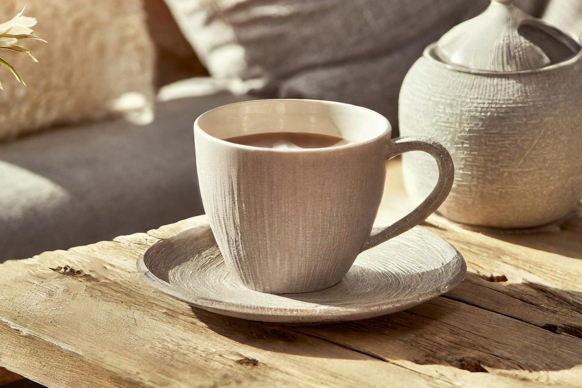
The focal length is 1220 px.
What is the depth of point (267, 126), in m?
0.61
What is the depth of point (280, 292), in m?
0.57
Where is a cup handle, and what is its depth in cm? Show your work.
Pixel: (432, 197)
Endpoints: (371, 247), (437, 142)
Apparent size = √((437 − 371)² + (247 − 142)²) = 124 px
True size ≈ 5.8 cm
Distance from the camera = focal length × true size ÷ apparent size = 1220 × 5.8 ÷ 124 = 57.1 cm
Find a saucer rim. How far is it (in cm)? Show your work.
Pixel: (310, 311)
Endpoints: (148, 284), (464, 277)
Apparent size = √((464 − 148)² + (284 − 277)²) = 316 px
True size ≈ 14.0 cm
Distance from the camera = focal length × true size ÷ apparent size = 1220 × 14.0 ÷ 316 = 54.1 cm
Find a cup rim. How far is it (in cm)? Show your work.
Pixel: (295, 151)
Endpoints: (194, 127), (391, 128)
Apparent size = √((391 − 194)² + (128 − 127)²) = 197 px
True size ≈ 9.1 cm
Distance from the camera = focal length × true size ÷ apparent size = 1220 × 9.1 ÷ 197 = 56.4 cm
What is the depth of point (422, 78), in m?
0.69
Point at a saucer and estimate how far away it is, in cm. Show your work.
Pixel: (342, 301)
Endpoints: (144, 279), (462, 277)
Apparent size = √((462 − 144)² + (279 − 277)²) = 318 px
True size ≈ 15.2 cm
Distance from the camera = focal length × true size ÷ apparent size = 1220 × 15.2 ÷ 318 = 58.3 cm
